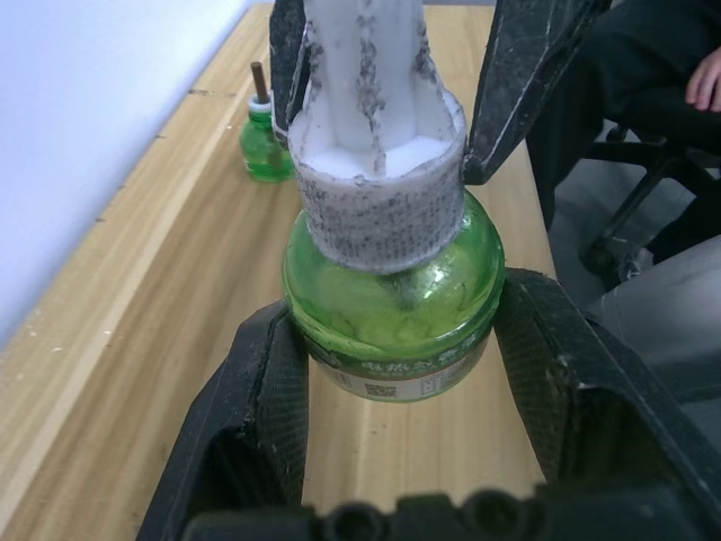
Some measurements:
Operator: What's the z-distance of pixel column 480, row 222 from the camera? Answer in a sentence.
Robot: The distance between the lens and pixel column 480, row 222 is 3.1 inches.
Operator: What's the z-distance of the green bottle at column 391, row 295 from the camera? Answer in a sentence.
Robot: The distance between the lens and the green bottle at column 391, row 295 is 2.8 inches.
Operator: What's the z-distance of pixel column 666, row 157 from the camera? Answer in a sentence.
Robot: The distance between the lens and pixel column 666, row 157 is 36.7 inches.
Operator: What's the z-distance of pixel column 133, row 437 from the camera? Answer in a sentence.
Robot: The distance between the lens and pixel column 133, row 437 is 7.7 inches.
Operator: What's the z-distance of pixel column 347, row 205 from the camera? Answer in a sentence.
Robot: The distance between the lens and pixel column 347, row 205 is 2.5 inches.
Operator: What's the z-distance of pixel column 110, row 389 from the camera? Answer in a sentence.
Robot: The distance between the lens and pixel column 110, row 389 is 8.3 inches.
